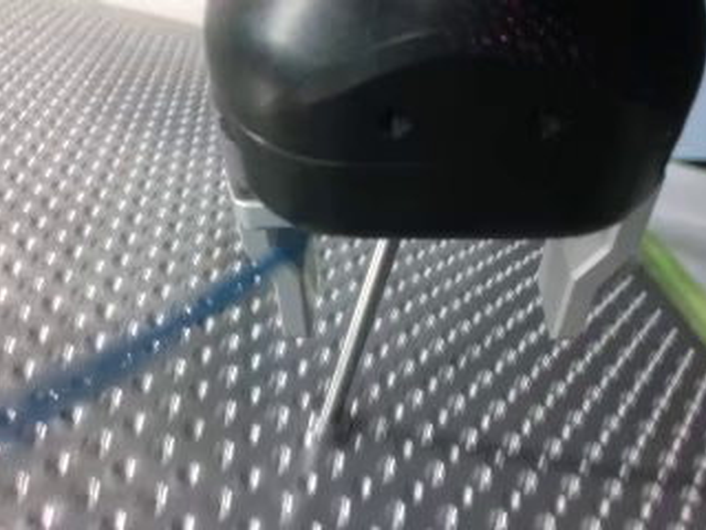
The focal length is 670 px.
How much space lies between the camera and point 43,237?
313 millimetres

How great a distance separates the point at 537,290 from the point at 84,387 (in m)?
0.265

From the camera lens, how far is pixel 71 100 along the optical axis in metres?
0.458

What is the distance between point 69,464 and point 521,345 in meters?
0.224

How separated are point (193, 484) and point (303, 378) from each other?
0.071 metres

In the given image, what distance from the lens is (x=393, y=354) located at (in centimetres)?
30.9

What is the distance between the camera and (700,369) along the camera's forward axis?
1.238 feet

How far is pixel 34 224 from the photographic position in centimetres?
32.4

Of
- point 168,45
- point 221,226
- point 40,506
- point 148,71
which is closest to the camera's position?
point 40,506

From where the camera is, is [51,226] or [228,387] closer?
[228,387]

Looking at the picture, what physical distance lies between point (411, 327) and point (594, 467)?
10.6 centimetres

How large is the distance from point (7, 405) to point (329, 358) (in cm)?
12.4

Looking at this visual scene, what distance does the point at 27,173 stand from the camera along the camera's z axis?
35.9 cm

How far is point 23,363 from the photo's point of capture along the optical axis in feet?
0.802

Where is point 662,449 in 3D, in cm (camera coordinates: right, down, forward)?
(14.3, 8.5, 30.3)

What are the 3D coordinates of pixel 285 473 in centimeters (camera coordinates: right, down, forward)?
(-2.3, 7.3, 23.3)

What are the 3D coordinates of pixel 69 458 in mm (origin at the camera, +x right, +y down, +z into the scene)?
(-90, 61, 216)

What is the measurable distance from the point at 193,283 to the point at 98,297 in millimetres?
44

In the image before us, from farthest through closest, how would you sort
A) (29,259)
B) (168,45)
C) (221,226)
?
(168,45)
(221,226)
(29,259)

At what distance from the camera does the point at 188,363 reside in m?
0.267

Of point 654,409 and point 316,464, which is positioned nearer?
point 316,464

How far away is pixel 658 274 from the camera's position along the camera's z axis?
0.481 metres

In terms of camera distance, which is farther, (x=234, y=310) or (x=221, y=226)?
(x=221, y=226)
